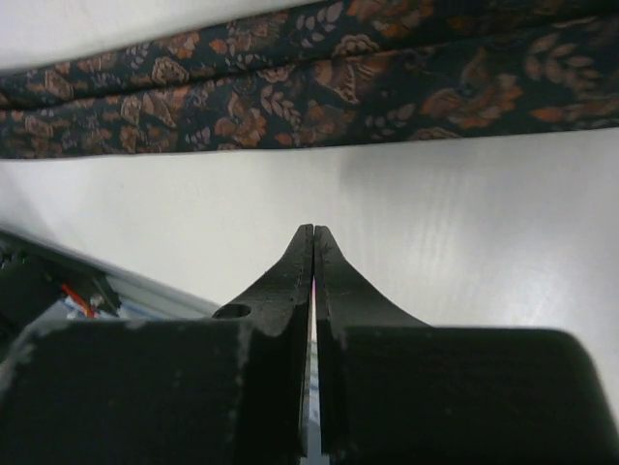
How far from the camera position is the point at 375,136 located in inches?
5.30

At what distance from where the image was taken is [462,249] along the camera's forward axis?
152mm

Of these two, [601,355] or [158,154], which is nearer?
[601,355]

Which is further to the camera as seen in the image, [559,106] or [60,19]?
[60,19]

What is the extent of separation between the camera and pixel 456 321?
172 mm

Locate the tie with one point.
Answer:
(319,78)

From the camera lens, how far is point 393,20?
0.379ft

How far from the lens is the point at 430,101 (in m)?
0.123

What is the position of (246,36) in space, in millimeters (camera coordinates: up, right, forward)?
(73, -25, 137)

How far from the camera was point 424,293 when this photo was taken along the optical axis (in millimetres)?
171

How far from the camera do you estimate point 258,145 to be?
157 millimetres

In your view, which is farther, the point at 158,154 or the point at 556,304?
the point at 158,154

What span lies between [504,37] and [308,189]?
0.091 m

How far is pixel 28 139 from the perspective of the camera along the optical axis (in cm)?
23.0

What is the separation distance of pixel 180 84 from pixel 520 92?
0.132m

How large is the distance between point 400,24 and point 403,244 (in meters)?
0.084

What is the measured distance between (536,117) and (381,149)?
0.052m

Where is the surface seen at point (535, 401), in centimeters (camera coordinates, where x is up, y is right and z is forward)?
(-1.4, 1.9, 3.3)
